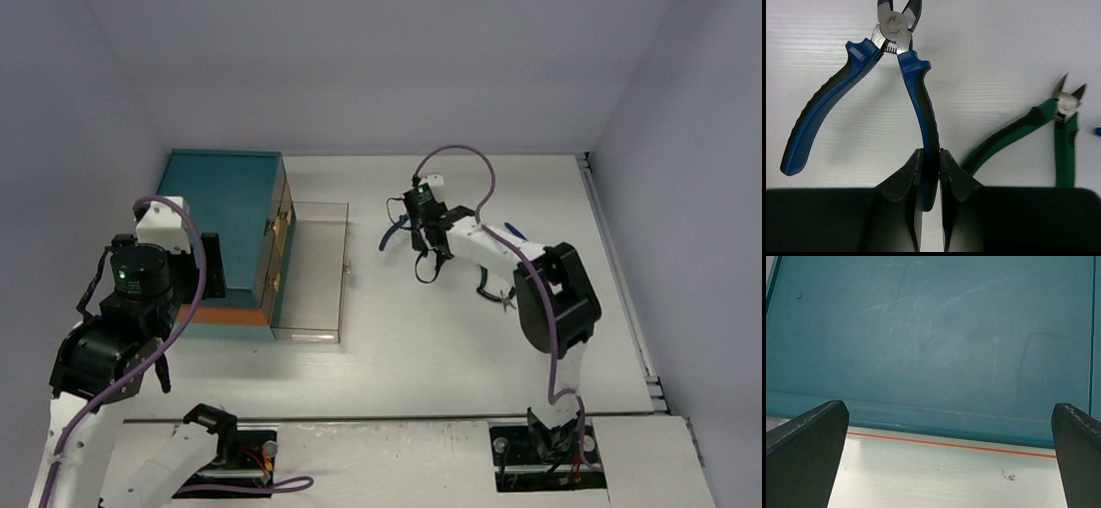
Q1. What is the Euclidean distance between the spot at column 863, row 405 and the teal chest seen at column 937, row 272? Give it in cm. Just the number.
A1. 9.7

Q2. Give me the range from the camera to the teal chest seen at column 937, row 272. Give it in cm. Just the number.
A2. 24.8

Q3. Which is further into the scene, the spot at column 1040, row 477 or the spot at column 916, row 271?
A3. spot at column 1040, row 477

